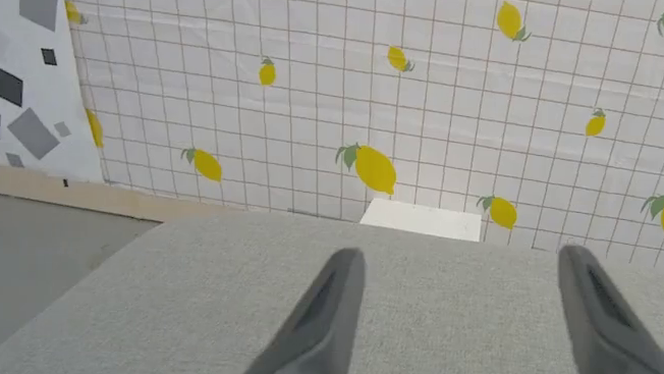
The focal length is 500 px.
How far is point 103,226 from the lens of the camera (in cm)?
120.7

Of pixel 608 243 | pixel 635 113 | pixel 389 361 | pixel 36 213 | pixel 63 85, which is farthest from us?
pixel 36 213

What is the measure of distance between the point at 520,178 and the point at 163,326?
72.2 centimetres

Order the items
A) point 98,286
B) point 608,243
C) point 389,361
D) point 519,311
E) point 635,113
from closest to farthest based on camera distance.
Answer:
point 389,361, point 519,311, point 98,286, point 635,113, point 608,243

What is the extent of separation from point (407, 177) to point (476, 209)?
0.148 metres

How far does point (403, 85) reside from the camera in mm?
894

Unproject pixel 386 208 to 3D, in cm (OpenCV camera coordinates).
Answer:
(10.6, 4.0, 97.7)

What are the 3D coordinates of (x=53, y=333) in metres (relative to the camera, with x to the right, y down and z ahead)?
(-0.181, 0.098, 0.361)

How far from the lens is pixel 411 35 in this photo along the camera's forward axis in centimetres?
85.8

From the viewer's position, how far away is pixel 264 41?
94.1 cm

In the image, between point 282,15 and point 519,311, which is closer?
point 519,311

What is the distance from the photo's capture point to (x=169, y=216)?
1167 mm

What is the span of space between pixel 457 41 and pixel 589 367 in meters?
0.825

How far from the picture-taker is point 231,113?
3.355ft

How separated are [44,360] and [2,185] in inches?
43.55

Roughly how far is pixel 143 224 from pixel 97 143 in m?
0.192

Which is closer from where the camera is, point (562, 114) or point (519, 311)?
point (519, 311)

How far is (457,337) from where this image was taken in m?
0.318

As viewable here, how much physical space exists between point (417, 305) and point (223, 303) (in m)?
0.137

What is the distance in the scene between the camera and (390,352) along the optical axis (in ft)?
1.016

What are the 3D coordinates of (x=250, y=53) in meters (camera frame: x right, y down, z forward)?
(-0.140, -0.238, 0.959)

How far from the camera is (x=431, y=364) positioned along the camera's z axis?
298 millimetres
